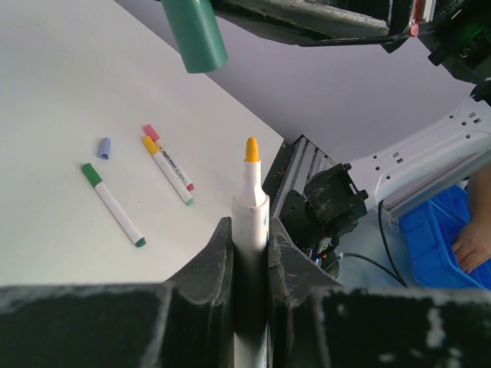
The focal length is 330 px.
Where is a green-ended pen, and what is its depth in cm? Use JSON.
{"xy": [93, 176], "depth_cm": 39.8}
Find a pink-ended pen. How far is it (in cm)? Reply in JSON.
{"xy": [149, 130], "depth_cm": 49.7}
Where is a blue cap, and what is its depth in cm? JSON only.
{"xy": [104, 145], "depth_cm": 43.7}
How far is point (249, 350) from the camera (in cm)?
11.2
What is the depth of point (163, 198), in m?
0.45
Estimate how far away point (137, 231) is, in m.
0.39
